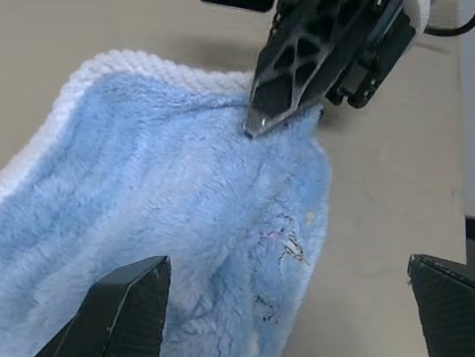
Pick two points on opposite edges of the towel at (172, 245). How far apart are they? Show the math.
True size ≈ 12.7 cm
Opposite edges: (0, 173), (300, 299)
Size in pixels = √((300 − 0)² + (299 − 173)²) = 325 px
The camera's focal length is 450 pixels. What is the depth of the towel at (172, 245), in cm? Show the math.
Distance = focal length × true size / size in pixels = 450 × 12.7 / 325 = 17.6 cm
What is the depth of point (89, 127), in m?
0.191
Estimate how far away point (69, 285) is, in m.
0.163
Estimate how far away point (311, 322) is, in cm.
17.9
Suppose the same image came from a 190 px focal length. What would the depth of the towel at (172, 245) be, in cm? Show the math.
Distance = focal length × true size / size in pixels = 190 × 12.7 / 325 = 7.4 cm
